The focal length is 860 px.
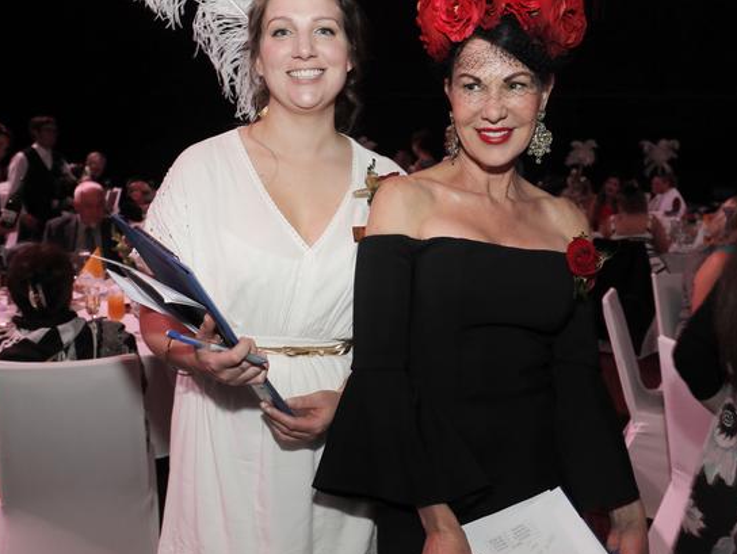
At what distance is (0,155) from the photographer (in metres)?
6.05

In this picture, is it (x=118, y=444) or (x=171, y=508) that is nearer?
(x=171, y=508)

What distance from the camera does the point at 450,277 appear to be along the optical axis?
1376 millimetres

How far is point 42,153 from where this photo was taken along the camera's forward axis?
7209mm

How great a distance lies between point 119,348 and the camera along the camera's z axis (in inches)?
116

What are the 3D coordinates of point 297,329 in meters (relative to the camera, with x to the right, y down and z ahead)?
(-0.14, 0.10, 1.64)

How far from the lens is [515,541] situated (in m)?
1.39

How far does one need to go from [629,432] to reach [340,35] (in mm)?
2388

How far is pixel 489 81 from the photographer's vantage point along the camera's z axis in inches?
55.6

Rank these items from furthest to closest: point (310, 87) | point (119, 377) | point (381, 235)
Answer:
point (119, 377) → point (310, 87) → point (381, 235)

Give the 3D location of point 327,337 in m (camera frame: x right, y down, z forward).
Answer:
(-0.08, 0.12, 1.67)

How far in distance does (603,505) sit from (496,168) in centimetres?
60

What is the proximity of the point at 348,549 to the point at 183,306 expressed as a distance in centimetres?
64

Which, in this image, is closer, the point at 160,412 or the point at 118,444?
the point at 118,444

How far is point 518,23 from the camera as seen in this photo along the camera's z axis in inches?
55.1

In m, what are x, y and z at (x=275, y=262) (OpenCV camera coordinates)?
(-0.17, -0.03, 1.59)

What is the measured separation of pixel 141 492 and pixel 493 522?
1337 mm

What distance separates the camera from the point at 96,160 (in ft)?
30.0

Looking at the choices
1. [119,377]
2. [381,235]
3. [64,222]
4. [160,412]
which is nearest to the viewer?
[381,235]

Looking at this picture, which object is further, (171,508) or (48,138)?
(48,138)

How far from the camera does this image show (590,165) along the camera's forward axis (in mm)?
11537

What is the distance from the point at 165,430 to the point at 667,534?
6.04 feet

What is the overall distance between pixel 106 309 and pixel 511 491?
3068 mm
